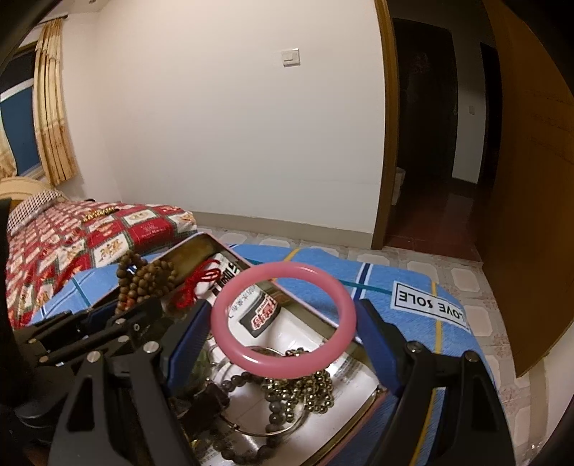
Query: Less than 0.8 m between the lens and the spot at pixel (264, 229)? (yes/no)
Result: No.
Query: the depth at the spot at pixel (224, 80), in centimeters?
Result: 91.8 cm.
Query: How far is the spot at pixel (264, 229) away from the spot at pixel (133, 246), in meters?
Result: 1.097 m.
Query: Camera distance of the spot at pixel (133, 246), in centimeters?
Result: 33.8 cm.
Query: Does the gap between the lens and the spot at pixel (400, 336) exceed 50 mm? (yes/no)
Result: Yes.
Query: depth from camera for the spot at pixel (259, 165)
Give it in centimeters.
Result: 117.1 cm.
